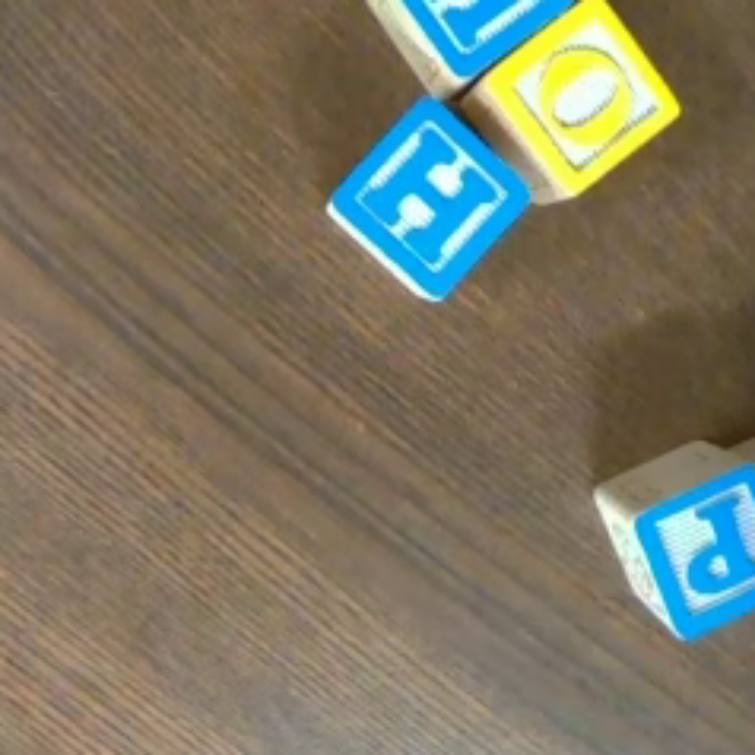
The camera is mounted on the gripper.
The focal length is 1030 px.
### If a sideways scanning beam hits the blue-faced cube at pixel x=429, y=201 after the blue block at pixel x=712, y=540, is it travelling toward the left or right?
(1) left (2) right
1

### If this picture were projected onto a screen, which side would the blue block at pixel x=712, y=540 be on for the audience in front: right or left?
(1) left (2) right
2

### In a top-to-bottom list of what's in the photo, would the blue-faced cube at pixel x=429, y=201 be placed ahead of the blue block at pixel x=712, y=540?
(1) no (2) yes
2

